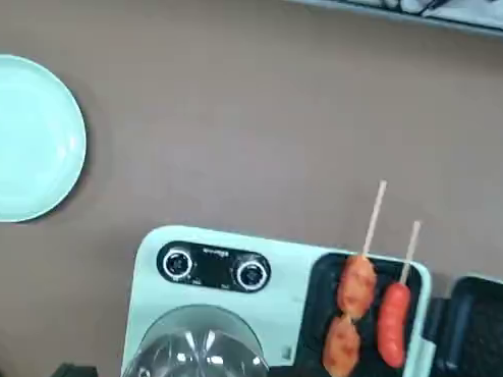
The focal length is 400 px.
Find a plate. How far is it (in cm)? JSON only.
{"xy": [4, 136], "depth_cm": 48.5}
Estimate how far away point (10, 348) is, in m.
0.52
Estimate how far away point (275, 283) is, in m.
0.46
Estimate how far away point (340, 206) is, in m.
0.51
